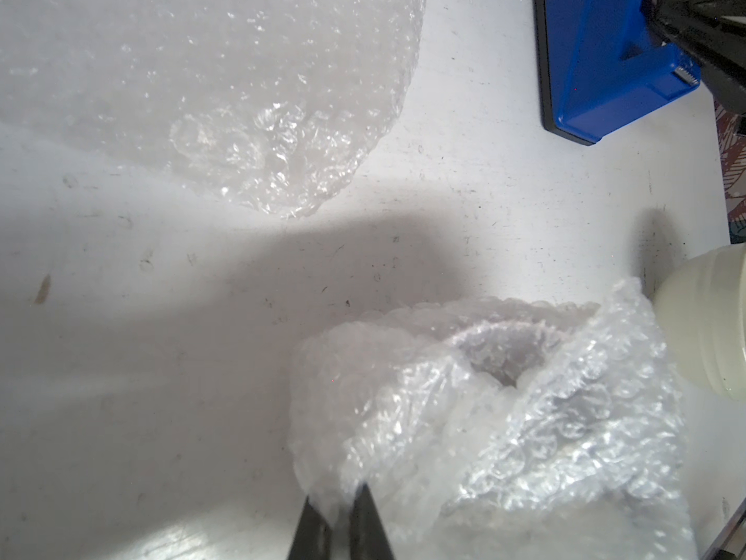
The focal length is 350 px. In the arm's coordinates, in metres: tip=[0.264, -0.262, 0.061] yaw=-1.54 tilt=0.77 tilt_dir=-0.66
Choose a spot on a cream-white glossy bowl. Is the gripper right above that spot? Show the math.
Cream-white glossy bowl: pixel (719, 306)
Where the gripper would land: (274, 451)
Offset right in the image ~ 0.306 m
Offset up in the image ~ 0.058 m
Image right, in the arm's axes = (cos(yaw), sin(yaw)) = (cos(-1.54), sin(-1.54)) = (0.031, -1.000)
Image up, in the arm's axes = (-sin(yaw), cos(yaw)) = (1.000, 0.031)
Move = offset right * image right + offset up * image up = 0.306 * (0.031, -1.000) + 0.058 * (1.000, 0.031) = (0.067, -0.304) m
Target = tip + move = (0.264, -0.262) + (0.067, -0.304) = (0.331, -0.566) m
Distance to move = sqrt(0.067**2 + (-0.304)**2) = 0.311 m
Lined up (within 0.02 m)? 0.311 >= 0.02, so no
